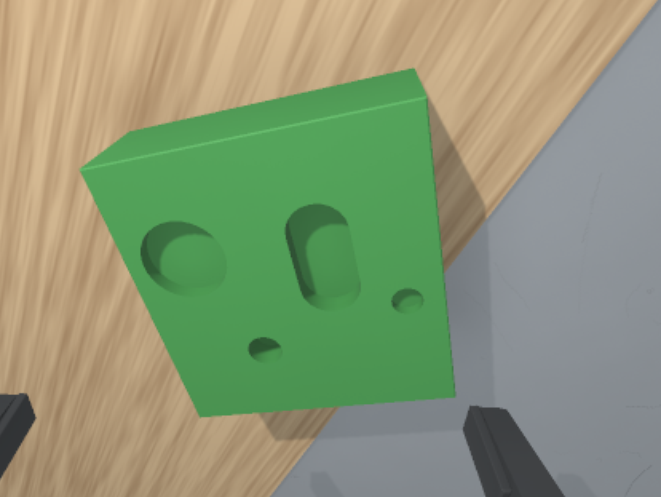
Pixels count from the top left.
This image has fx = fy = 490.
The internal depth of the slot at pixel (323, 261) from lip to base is 0.8 cm.
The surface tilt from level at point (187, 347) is 0 deg.
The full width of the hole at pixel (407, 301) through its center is 1.0 cm.
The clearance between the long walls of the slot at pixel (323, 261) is 2.0 cm.
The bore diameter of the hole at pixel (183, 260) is 2.9 cm.
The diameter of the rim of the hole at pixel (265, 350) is 1.3 cm.
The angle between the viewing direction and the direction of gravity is 30 deg.
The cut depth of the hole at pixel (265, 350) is 1.1 cm.
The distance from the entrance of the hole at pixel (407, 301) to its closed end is 0.4 cm.
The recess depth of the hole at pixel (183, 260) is 0.6 cm.
